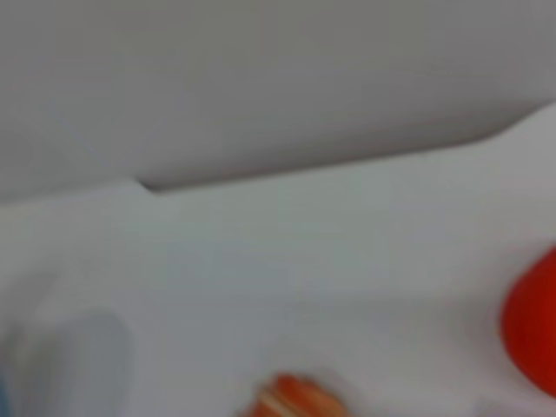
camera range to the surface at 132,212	0.481 m
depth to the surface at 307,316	0.327 m
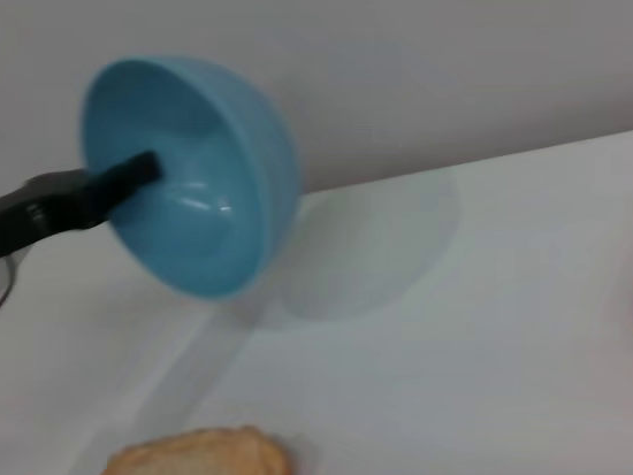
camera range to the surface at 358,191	0.540 m
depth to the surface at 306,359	0.454 m
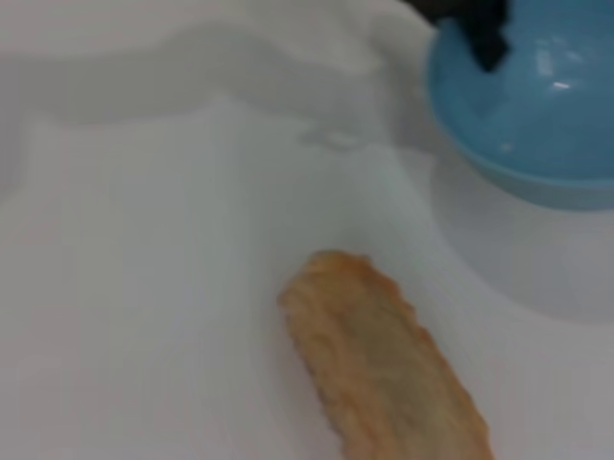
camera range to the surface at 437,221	0.364 m
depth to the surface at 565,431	0.303 m
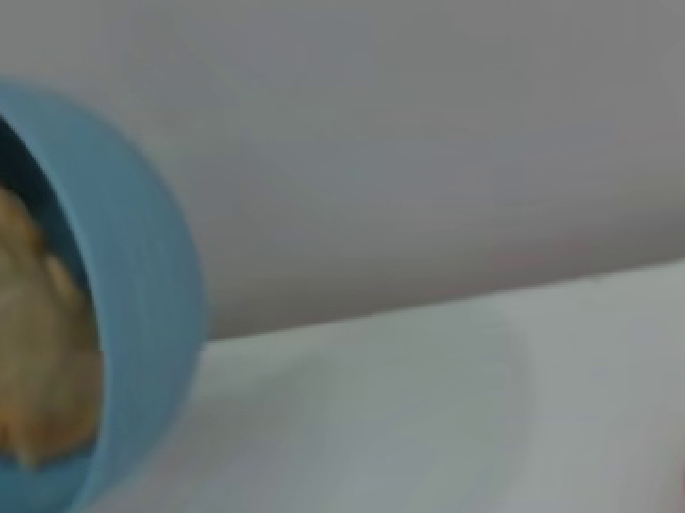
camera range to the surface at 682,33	0.403 m
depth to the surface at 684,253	0.463 m
